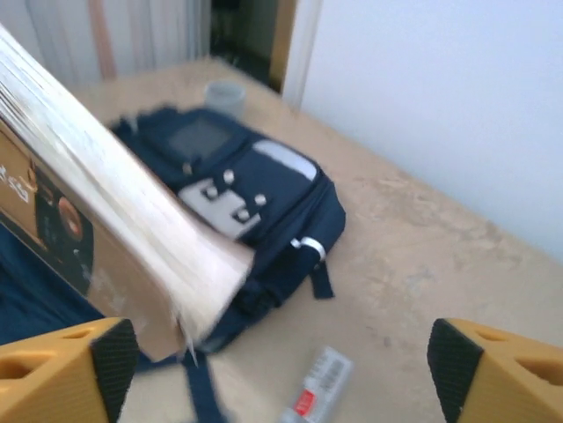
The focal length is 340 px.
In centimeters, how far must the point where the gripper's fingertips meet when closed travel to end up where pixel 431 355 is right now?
4.2

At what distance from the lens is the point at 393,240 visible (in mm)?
522

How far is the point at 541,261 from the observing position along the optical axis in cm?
53.4

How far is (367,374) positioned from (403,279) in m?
0.15

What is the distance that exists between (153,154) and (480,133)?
1.732 feet

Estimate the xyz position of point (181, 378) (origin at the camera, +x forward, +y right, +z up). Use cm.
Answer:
(34.1, -10.1, -16.8)

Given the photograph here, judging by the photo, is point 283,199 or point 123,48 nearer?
point 283,199

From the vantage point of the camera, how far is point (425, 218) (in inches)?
22.26

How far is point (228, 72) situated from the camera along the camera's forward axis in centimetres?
84.7

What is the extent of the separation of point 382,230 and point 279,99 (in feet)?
1.36

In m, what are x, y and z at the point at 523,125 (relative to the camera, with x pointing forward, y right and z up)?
(0.523, 0.370, 0.131)

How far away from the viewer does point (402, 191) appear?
0.61 meters

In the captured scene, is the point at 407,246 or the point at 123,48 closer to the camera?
the point at 407,246

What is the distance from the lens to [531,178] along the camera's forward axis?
21.35 inches

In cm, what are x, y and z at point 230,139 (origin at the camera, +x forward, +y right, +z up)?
(55.3, -8.5, 11.4)

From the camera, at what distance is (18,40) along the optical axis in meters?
0.64

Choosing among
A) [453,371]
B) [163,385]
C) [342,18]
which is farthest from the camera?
[342,18]

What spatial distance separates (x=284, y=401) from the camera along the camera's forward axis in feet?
1.12

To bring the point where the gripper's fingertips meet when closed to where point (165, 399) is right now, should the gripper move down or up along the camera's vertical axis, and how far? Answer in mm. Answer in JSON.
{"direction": "down", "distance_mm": 145}

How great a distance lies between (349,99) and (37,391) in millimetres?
745

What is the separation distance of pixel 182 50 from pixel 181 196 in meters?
0.60

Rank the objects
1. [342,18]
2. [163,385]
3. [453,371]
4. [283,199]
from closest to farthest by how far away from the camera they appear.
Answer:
[453,371] → [163,385] → [283,199] → [342,18]

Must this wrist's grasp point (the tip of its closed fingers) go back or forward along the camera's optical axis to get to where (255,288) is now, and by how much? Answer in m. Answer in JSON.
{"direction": "forward", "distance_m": 0.282}

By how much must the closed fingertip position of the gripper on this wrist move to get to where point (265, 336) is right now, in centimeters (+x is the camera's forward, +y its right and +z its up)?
(29.2, -2.1, -10.5)

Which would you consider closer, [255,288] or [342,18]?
[255,288]

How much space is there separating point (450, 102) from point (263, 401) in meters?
0.54

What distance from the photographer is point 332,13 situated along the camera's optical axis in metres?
0.69
